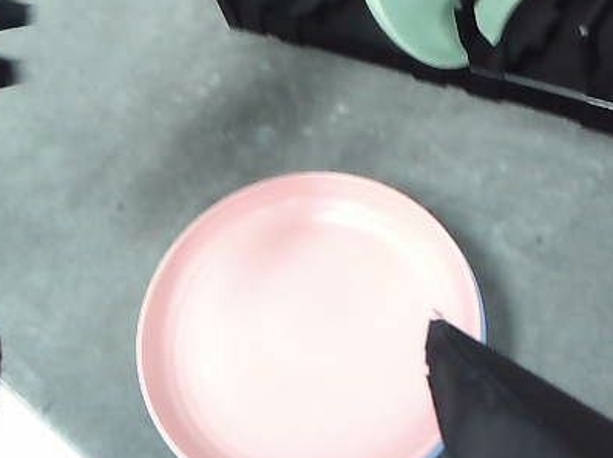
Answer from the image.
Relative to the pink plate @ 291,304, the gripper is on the left.
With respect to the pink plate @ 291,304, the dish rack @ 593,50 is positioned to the right in the frame.
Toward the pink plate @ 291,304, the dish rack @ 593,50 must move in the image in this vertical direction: down.
